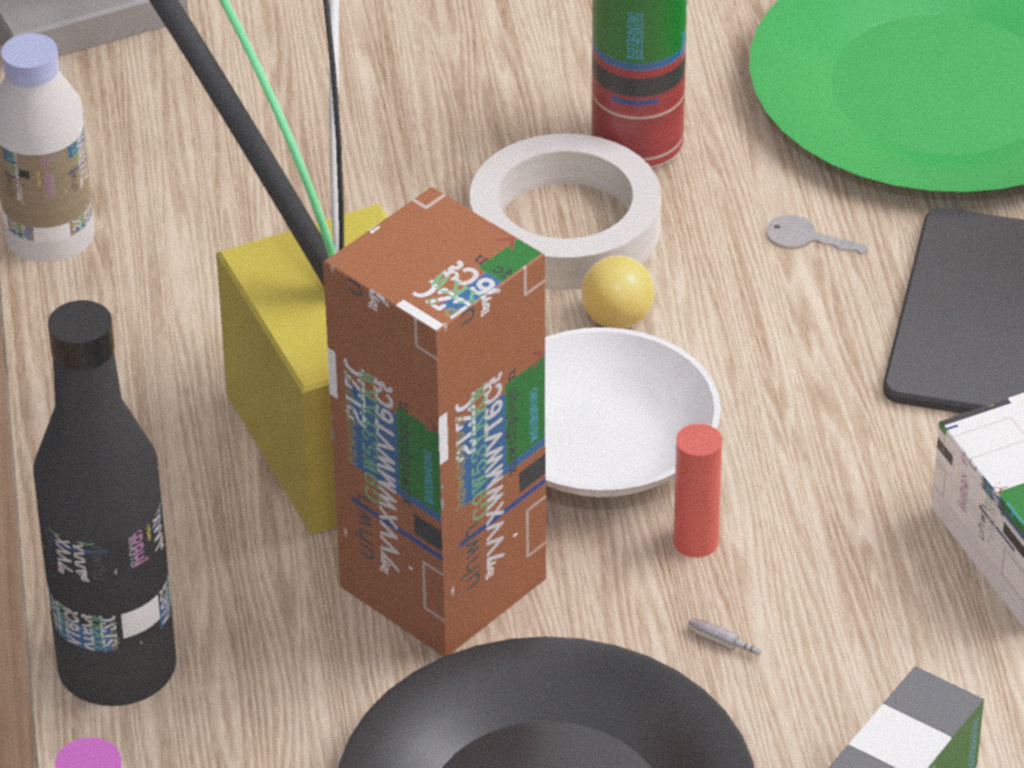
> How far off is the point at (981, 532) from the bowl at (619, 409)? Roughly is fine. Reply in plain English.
Roughly 0.2 meters in a straight line.
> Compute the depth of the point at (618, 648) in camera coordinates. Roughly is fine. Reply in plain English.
Estimated at 2.0 meters.
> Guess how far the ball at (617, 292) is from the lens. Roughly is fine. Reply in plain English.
I'd estimate 2.2 meters.
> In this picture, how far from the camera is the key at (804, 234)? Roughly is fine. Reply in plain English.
2.3 meters from the camera.
